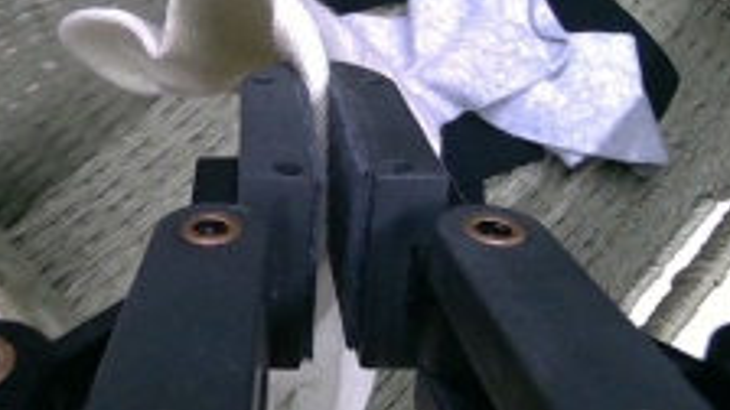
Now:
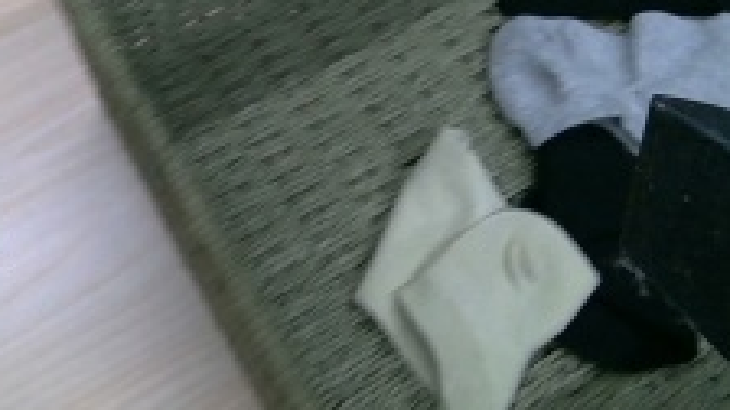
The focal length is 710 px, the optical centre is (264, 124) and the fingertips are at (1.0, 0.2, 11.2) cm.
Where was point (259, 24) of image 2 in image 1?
[81, 83]
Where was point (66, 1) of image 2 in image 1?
out of view
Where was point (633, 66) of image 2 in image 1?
[412, 49]
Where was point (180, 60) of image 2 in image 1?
[16, 134]
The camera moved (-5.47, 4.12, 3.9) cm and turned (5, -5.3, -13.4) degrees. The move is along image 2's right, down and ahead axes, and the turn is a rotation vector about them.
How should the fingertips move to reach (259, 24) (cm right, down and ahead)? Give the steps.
Match in image 1: (81, 83)
Lens distortion: small
Corrected for the turn = (81, 83) rotated by (-5, 5.3, 13.4) degrees = (157, 112)
Parallax in x = 157 - 259 = -102 px
Pixels from centre = 157 - 264 = -107 px
Depth = (focal length * move right - pixels from centre * move ahead) / parallax = (710 * (-5.47) - (-107) * 3.9) / (-102) = (-3883.7 - (-417.3)) / (-102) = -3466.4 / (-102) = 34.0 cm
Right of the camera = (x - centre x) * depth / focal length = (259 - 264) * 34.0 / 710 = -0.2 cm
Down from the camera = (y - centre y) * depth / focal length = (24 - 124) * 34.0 / 710 = -4.8 cm
Offset = (right, down, depth) - fingertips = (-0.2, -4.8, 34.0) - (1.0, 0.2, 11.2) = (-1.2, -5.0, 22.8) cm
Between the fingers? no
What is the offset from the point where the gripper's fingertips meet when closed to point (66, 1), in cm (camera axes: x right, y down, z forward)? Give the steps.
Match in image 1: out of view, so can't triangulate
Depth by eye ~ 21.1 cm
Right of the camera = (x - centre x) * depth / focal length = (66 - 264) * 21.1 / 710 = -5.9 cm
Down from the camera = (y - centre y) * depth / focal length = (1 - 124) * 21.1 / 710 = -3.7 cm
Offset = (right, down, depth) - fingertips = (-5.9, -3.7, 21.1) - (1.0, 0.2, 11.2) = (-6.9, -3.9, 9.9) cm
Between the fingers? no
